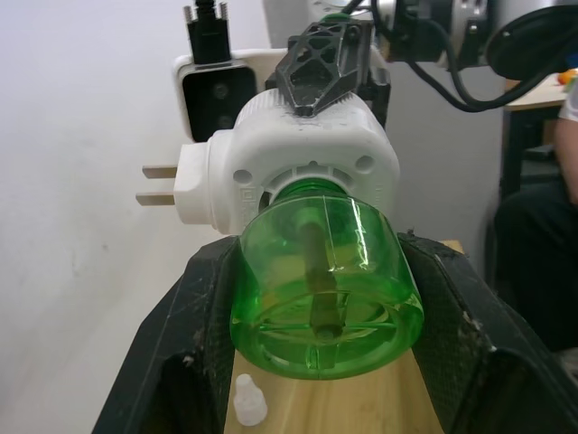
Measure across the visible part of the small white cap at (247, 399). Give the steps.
Actual size ≈ 2.4 cm
Opposite edges: (234, 403), (263, 396)
Size in pixels = sqrt((263 - 234)^2 + (403 - 396)^2) = 30 px
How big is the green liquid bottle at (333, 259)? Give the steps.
Actual size ≈ 4.6 cm
Opposite edges: (320, 378), (342, 190)
Size in pixels = sqrt((342 - 320)^2 + (378 - 190)^2) = 189 px
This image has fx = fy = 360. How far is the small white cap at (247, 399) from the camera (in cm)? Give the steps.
Depth = focal length * actual size / size in pixels = 360 * 2.4 / 30 = 28.8 cm
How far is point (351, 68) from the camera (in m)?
0.116
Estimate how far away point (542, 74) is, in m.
0.223
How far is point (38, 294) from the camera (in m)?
0.203
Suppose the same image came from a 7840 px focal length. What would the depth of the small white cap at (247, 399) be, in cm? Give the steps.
Depth = focal length * actual size / size in pixels = 7840 * 2.4 / 30 = 627.2 cm
